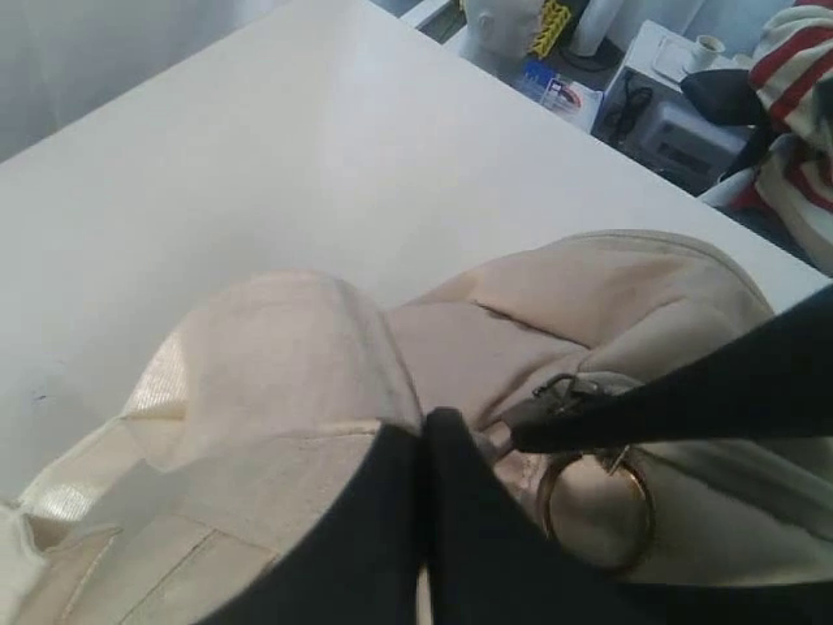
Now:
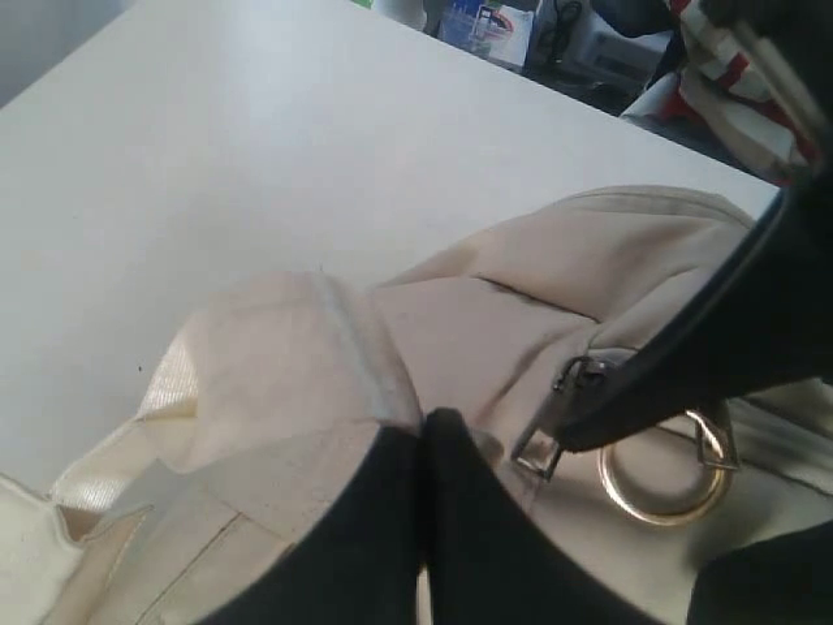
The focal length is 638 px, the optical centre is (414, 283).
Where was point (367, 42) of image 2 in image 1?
[463, 91]
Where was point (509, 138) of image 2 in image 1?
[598, 205]
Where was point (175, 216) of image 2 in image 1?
[257, 233]
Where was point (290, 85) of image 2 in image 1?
[384, 121]
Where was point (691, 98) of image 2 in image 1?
[767, 194]
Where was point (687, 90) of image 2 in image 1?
[764, 186]
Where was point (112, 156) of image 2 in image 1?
[203, 165]
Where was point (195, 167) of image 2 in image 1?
[283, 187]
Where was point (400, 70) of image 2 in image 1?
[493, 123]
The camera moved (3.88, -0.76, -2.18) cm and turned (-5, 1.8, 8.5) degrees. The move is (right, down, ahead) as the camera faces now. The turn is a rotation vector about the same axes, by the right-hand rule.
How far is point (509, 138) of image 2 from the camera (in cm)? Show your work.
Match in image 1: (598, 205)
Lens distortion: small
Corrected for the turn = (598, 205) rotated by (5, -1.8, -8.5) degrees = (562, 124)
Disparity in x = 562 - 509 = 53 px
Pixels from centre = 562 - 414 = 148 px
Depth = (focal length * move right - pixels from centre * move ahead) / disparity = (638 * 3.88 - 148 * (-2.18)) / 53 = (2475.44 - (-322.64)) / 53 = 2798.08 / 53 = 52.8 cm
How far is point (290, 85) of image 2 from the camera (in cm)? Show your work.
Match in image 1: (384, 121)
Lens distortion: small
Corrected for the turn = (384, 121) rotated by (5, -1.8, -8.5) degrees = (334, 68)
Disparity in x = 334 - 290 = 44 px
Pixels from centre = 334 - 414 = -80 px
Depth = (focal length * move right - pixels from centre * move ahead) / disparity = (638 * 3.88 - (-80) * (-2.18)) / 44 = (2475.44 - 174.4) / 44 = 2301.04 / 44 = 52.3 cm
